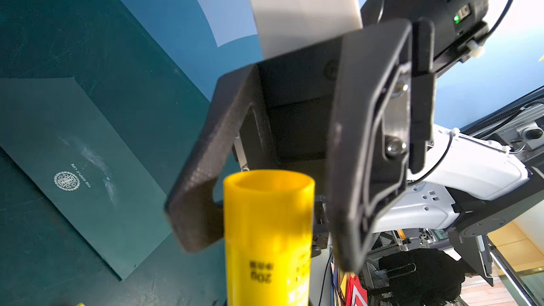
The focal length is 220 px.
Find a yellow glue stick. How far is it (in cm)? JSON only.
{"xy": [280, 292], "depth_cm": 6.2}
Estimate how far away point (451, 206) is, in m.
0.334
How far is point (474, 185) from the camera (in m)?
0.280
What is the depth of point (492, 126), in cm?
53.0
